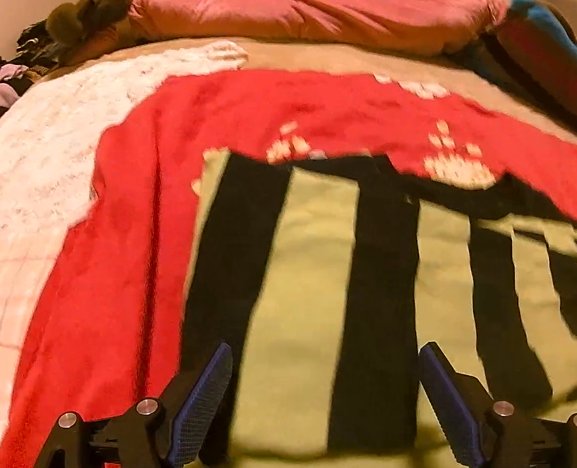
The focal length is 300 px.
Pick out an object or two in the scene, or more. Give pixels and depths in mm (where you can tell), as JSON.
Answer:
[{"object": "pink duvet", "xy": [309, 9], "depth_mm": 513}, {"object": "red blanket", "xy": [107, 240], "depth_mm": 187}, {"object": "striped pillow", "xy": [570, 63]}, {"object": "small green-and-black striped garment", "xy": [304, 265], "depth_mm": 154}]

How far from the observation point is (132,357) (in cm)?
13.5

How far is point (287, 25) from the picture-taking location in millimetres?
534

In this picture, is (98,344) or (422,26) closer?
(98,344)

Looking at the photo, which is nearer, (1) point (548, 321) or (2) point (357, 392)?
(2) point (357, 392)

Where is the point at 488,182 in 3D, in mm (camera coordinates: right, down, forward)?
(195, -58, 251)

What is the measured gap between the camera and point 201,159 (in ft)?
0.805

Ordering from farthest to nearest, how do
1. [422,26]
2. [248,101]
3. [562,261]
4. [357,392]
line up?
1. [422,26]
2. [248,101]
3. [562,261]
4. [357,392]

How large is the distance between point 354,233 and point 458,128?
25.5cm

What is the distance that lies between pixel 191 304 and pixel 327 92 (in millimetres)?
286

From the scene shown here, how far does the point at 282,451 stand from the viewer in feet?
0.352

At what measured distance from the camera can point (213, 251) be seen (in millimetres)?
159

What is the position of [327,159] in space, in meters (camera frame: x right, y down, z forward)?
(0.031, -0.061, 0.240)

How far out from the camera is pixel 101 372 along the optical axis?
13.0cm

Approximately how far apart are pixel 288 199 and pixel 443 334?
0.117 meters

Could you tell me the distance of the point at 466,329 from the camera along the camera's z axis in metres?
0.147

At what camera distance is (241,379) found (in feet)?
0.411

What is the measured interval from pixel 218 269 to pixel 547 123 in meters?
0.702
